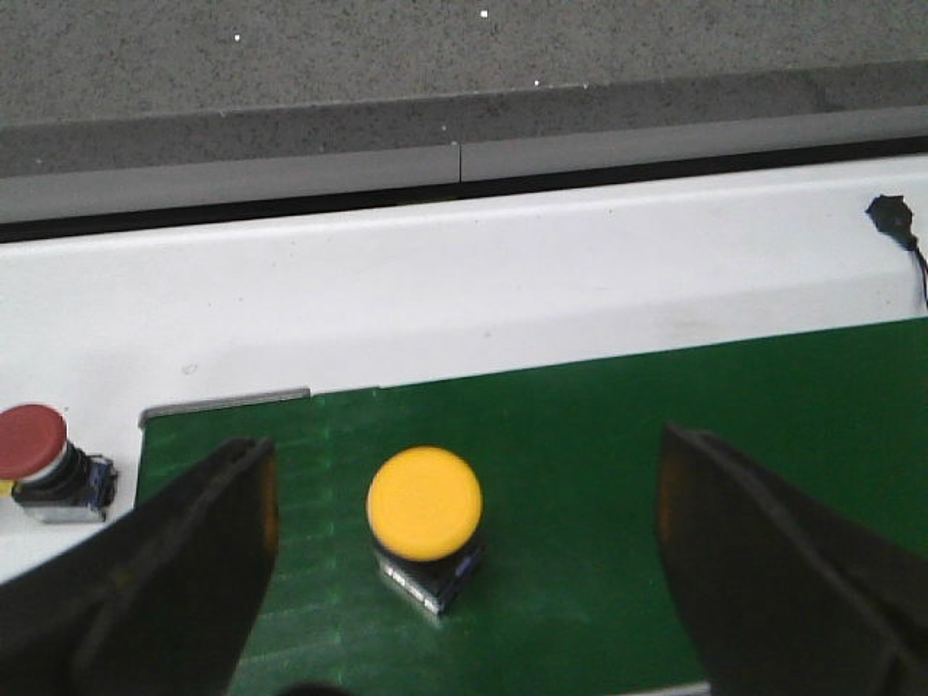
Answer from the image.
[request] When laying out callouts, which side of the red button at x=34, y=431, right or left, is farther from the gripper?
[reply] left
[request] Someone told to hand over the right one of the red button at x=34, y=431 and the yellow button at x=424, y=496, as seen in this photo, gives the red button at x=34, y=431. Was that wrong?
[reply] yes
